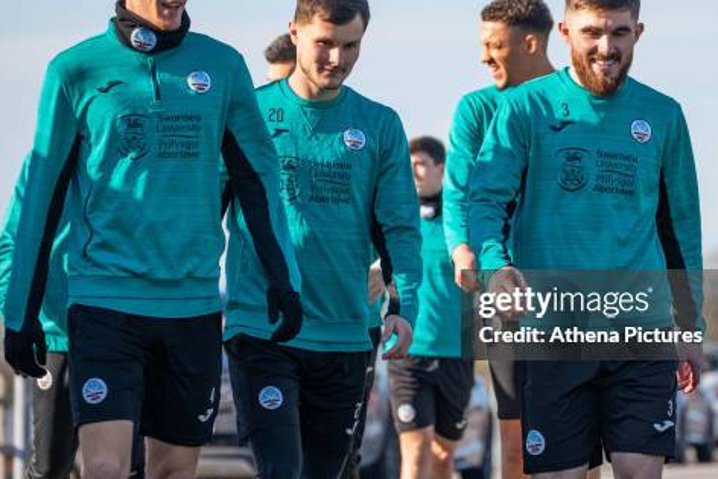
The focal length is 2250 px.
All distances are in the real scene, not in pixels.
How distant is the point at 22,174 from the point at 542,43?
3.27 metres

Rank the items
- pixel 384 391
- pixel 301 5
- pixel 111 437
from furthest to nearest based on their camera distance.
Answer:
pixel 384 391, pixel 301 5, pixel 111 437

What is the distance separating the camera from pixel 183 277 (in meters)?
7.98

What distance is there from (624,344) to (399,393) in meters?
5.08

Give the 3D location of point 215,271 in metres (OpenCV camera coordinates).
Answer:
(-0.52, 0.12, 8.12)

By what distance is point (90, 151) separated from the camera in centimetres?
796

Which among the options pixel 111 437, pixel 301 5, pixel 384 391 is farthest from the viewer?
pixel 384 391

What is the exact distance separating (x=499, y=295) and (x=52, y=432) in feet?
7.73

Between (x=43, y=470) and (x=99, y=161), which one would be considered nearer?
(x=99, y=161)

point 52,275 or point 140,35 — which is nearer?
point 140,35

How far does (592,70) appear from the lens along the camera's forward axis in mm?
8735

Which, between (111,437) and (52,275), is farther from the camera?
(52,275)

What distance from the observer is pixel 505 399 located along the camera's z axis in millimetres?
10958

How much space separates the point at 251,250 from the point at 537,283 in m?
1.21

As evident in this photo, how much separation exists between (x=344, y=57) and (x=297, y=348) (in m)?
1.22

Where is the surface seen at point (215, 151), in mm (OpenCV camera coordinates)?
(-518, -318, 8111)

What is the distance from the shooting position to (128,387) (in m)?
7.81

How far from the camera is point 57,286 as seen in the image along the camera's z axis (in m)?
9.85

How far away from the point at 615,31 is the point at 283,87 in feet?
5.08

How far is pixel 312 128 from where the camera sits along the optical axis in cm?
932

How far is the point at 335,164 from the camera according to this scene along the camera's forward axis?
9.26 meters

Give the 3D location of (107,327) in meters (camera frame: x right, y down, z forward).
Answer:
(-0.88, 0.31, 7.87)

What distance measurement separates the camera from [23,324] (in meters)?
7.89
